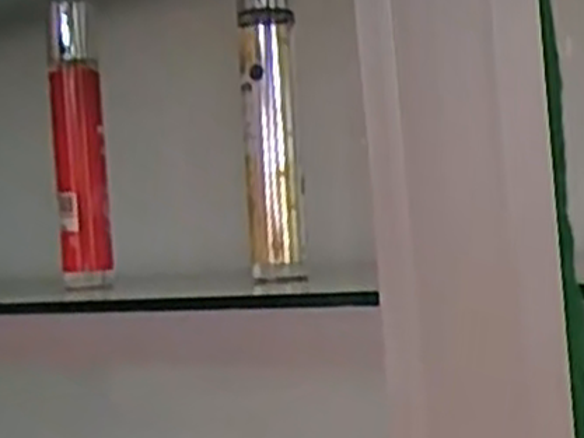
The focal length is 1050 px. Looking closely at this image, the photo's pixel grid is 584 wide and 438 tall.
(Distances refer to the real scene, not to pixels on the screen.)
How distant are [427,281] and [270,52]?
0.823ft

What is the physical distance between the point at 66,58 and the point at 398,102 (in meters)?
0.349

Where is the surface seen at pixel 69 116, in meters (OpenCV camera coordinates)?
(-0.125, -0.058, 0.607)

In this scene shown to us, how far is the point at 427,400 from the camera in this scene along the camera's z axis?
30.2cm

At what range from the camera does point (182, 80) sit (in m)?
0.990

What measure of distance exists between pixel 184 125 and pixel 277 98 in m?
0.466

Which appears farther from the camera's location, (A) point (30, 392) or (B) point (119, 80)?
(A) point (30, 392)

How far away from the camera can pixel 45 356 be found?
1.049 m

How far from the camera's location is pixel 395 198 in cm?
30.3

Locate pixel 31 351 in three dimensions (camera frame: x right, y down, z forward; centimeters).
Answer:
(-25.3, 13.0, 103.9)

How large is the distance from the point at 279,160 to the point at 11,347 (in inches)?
23.02

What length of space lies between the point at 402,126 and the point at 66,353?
81.9 centimetres

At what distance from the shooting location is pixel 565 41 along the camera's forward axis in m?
0.486

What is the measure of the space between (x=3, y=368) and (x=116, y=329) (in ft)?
0.404

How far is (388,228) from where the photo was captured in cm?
30.5

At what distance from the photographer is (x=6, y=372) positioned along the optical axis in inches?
40.40

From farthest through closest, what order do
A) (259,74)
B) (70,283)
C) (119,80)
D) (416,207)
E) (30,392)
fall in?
(30,392) → (119,80) → (70,283) → (259,74) → (416,207)

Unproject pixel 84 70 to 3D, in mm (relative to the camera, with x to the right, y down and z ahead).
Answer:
(-117, -84, 609)

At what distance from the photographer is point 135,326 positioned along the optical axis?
110.8 centimetres

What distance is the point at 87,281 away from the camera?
612 mm

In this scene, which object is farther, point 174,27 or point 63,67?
point 174,27

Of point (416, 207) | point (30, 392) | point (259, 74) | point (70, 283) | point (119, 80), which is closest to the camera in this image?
point (416, 207)

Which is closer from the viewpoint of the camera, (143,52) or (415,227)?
(415,227)
